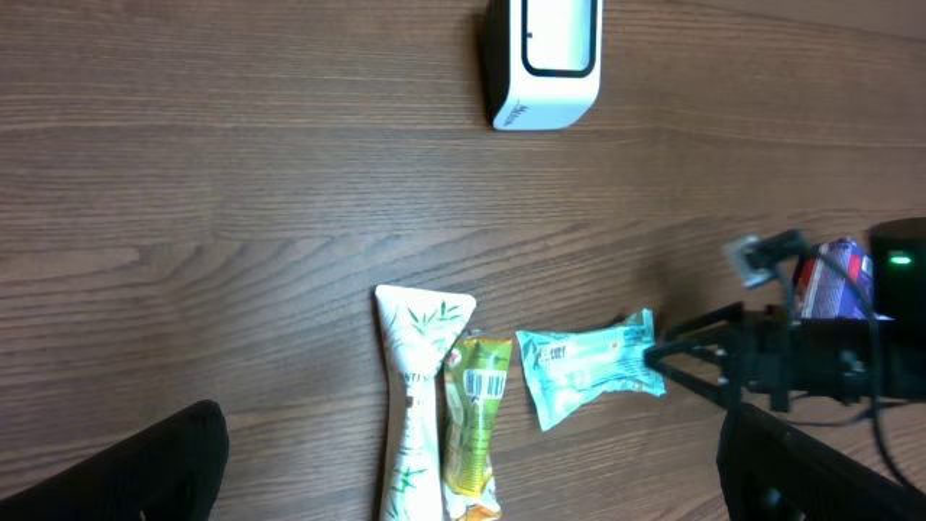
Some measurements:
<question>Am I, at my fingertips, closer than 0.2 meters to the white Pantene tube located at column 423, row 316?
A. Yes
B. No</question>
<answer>B.</answer>
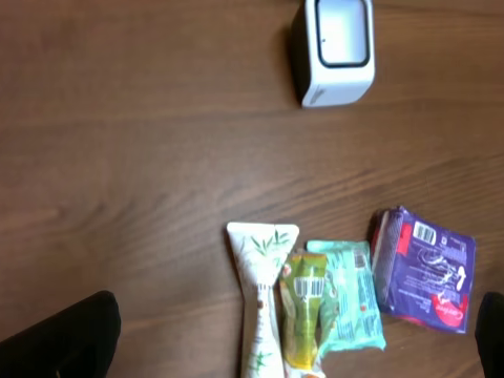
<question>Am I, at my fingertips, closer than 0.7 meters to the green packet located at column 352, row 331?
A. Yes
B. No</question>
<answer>A.</answer>
